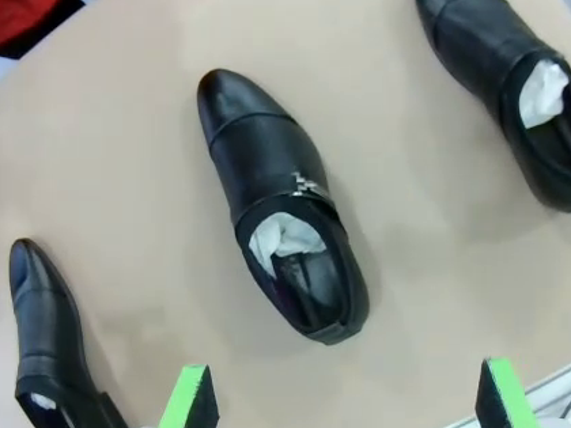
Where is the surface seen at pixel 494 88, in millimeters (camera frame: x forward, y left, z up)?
(357, -162, 100)

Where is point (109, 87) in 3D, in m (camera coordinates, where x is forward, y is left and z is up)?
(0.519, 0.198, 0.141)

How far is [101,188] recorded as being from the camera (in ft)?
1.701

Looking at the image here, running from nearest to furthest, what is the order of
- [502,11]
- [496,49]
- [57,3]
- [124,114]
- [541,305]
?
[496,49], [502,11], [541,305], [124,114], [57,3]

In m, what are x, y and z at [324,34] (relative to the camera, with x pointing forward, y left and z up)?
(0.465, -0.035, 0.177)

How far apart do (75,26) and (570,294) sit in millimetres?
617

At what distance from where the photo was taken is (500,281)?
0.424 metres

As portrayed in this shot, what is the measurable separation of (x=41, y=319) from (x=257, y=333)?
233mm

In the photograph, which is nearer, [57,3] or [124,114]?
[124,114]

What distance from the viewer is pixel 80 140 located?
0.526m

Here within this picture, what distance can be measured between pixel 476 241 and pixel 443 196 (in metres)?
0.052

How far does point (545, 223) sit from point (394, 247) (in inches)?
5.73

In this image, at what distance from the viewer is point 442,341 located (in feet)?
1.429

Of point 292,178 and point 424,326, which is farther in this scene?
point 424,326

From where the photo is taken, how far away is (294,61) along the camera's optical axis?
1.546ft

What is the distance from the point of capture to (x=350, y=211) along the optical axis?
1.500 feet

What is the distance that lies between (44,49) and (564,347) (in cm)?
67.2

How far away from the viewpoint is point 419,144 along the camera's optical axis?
0.443 meters

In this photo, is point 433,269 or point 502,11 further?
point 433,269

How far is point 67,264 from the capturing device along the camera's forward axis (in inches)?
20.81

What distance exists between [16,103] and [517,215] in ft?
1.920

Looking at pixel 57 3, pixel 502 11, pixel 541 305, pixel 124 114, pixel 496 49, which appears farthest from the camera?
pixel 57 3

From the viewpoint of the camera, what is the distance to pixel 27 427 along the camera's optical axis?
54.7cm
